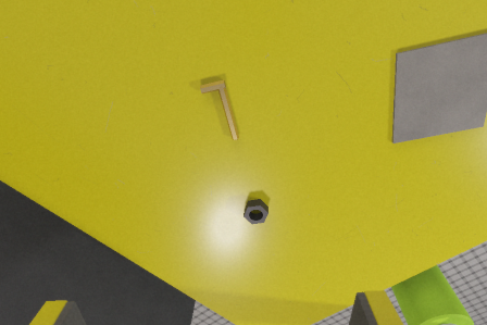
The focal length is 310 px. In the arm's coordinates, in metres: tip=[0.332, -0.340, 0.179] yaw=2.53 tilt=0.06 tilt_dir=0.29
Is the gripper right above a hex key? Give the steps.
Hex key: at (225, 104)
Spot straight below the gripper: (244, 90)
Offset right in the image ≈ -0.019 m
Offset up in the image ≈ -0.012 m
Image right, in the arm's axes = (cos(yaw), sin(yaw)) = (cos(2.53), sin(2.53)) = (-0.819, 0.574)
Image up, in the arm's axes = (-sin(yaw), cos(yaw)) = (-0.574, -0.819)
Move = offset right × image right + offset up × image up = -0.019 × (-0.819, 0.574) + (-0.012) × (-0.574, -0.819) = (0.022, -0.001) m
Goal = tip + move = (0.332, -0.340) + (0.022, -0.001) = (0.354, -0.341) m
Distance to move = √(0.022² + (-0.001)²) = 0.022 m
Lined up (within 0.02 m)? 0.022 ≥ 0.02, so no
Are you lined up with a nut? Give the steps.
Nut: at (257, 216)
Spot straight below the gripper: (244, 90)
Offset right in the image ≈ 0.012 m
Offset up in the image ≈ -0.147 m
Image right, in the arm's axes = (cos(yaw), sin(yaw)) = (cos(2.53), sin(2.53)) = (-0.819, 0.574)
Image up, in the arm's axes = (-sin(yaw), cos(yaw)) = (-0.574, -0.819)
Move = offset right × image right + offset up × image up = 0.012 × (-0.819, 0.574) + (-0.147) × (-0.574, -0.819) = (0.075, 0.127) m
Goal = tip + move = (0.332, -0.340) + (0.075, 0.127) = (0.407, -0.213) m
Distance to move = √(0.075² + 0.127²) = 0.147 m
Lined up (within 0.02 m)? 0.147 ≥ 0.02, so no
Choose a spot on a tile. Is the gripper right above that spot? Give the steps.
Tile: at (445, 86)
Spot straight below the gripper: (244, 90)
Offset right in the image ≈ 0.184 m
Offset up in the image ≈ 0.003 m
Image right, in the arm's axes = (cos(yaw), sin(yaw)) = (cos(2.53), sin(2.53)) = (-0.819, 0.574)
Image up, in the arm's axes = (-sin(yaw), cos(yaw)) = (-0.574, -0.819)
Move = offset right × image right + offset up × image up = 0.184 × (-0.819, 0.574) + 0.003 × (-0.574, -0.819) = (-0.152, 0.103) m
Goal = tip + move = (0.332, -0.340) + (-0.152, 0.103) = (0.180, -0.237) m
Distance to move = √((-0.152)² + 0.103²) = 0.184 m
Lined up (within 0.02 m)? 0.184 ≥ 0.02, so no
